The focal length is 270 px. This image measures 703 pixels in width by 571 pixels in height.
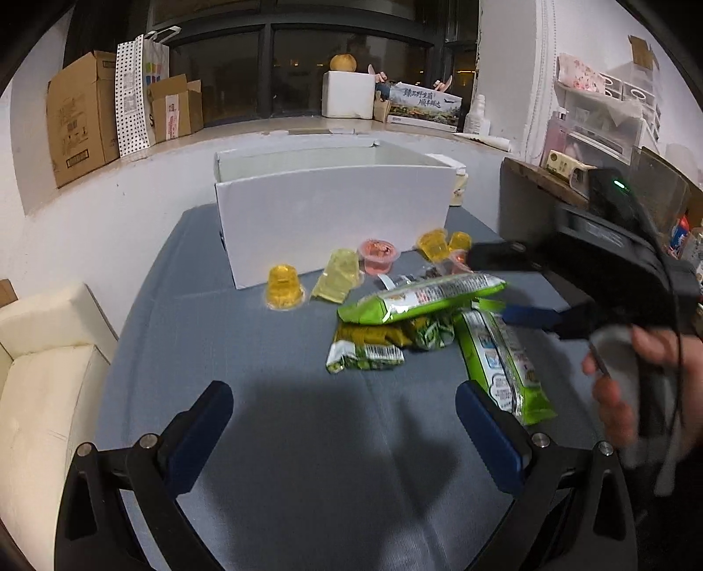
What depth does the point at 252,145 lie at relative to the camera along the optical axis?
0.449m

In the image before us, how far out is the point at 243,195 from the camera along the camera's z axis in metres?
0.212

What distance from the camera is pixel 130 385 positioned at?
0.175m

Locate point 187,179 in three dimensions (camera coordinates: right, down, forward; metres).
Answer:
(-0.326, -0.255, 0.443)

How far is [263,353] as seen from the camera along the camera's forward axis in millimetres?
218

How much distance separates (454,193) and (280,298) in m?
0.416

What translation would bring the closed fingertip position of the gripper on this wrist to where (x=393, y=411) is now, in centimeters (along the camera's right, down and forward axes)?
(3.4, 4.4, 5.6)

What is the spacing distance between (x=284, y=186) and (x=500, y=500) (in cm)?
31.0

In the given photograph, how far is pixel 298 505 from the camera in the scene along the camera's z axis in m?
0.132

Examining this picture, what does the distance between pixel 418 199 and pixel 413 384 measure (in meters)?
0.214

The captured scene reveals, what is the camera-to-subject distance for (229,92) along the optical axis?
71.4 centimetres

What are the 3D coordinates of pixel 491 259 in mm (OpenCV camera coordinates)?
(84, -26, 140)

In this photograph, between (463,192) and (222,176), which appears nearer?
(222,176)

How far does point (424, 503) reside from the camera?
0.134 metres

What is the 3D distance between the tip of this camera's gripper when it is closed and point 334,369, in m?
0.077

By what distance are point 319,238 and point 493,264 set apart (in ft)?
0.607

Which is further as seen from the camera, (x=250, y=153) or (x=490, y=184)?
(x=490, y=184)

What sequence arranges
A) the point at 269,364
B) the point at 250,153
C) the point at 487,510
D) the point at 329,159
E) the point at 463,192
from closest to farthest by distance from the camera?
the point at 487,510 < the point at 269,364 < the point at 250,153 < the point at 329,159 < the point at 463,192

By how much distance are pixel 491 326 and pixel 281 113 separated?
3.442 feet

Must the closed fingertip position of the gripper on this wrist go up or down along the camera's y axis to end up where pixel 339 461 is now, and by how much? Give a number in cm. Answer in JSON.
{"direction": "down", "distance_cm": 6.9}

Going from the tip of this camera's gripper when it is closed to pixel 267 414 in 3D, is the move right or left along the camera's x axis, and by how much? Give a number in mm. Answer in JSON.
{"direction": "left", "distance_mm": 57}

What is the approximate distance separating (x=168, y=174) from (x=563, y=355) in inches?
28.12

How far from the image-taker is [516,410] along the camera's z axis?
0.554 feet

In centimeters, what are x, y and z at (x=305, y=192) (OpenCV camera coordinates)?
(-3.9, -10.5, 23.6)

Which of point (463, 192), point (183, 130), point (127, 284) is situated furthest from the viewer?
point (183, 130)

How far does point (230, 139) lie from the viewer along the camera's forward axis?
42.7cm

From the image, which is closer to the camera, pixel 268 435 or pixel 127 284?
pixel 268 435
